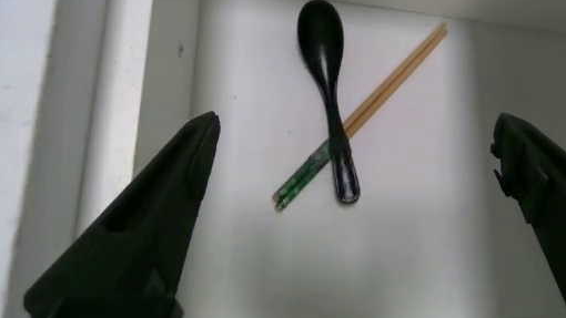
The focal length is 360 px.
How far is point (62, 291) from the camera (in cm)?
6.3
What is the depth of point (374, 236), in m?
0.292
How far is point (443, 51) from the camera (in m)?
0.336
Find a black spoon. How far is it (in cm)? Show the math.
Location: (320, 31)
Edge pixels: (316, 0), (338, 200)
Size in pixels = √((338 − 316)² + (200 − 0)²) = 201 px
Actual size ≈ 17.0 cm
Distance from the camera = focal length × actual size ÷ size in pixels = 360 × 17.0 ÷ 201 = 30.4 cm
